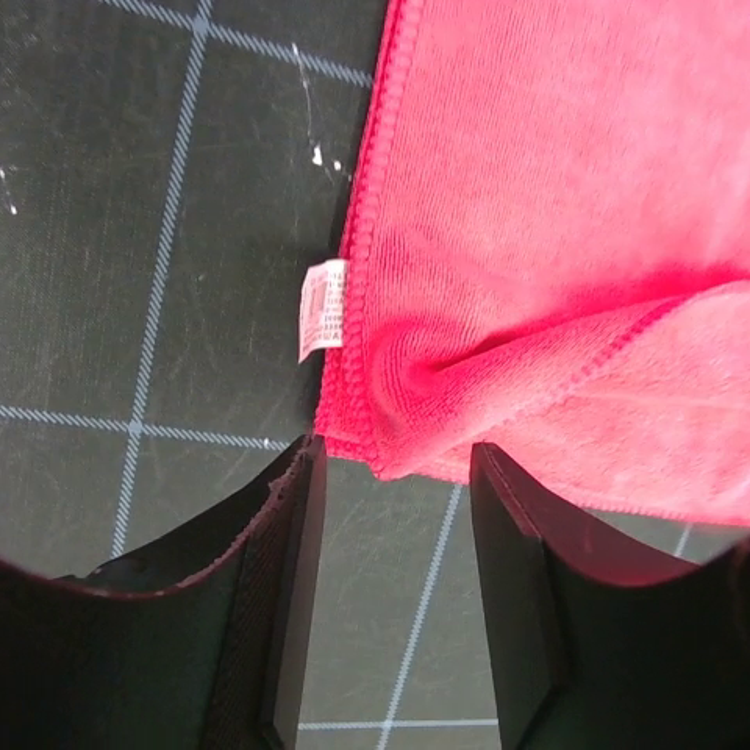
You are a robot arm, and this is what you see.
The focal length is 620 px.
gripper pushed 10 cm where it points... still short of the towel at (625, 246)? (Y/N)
N
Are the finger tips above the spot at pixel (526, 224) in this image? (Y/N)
N
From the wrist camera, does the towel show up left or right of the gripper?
right
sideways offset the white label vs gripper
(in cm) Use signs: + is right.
-2.1
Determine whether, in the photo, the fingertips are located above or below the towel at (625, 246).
below
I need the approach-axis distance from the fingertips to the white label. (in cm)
4.1
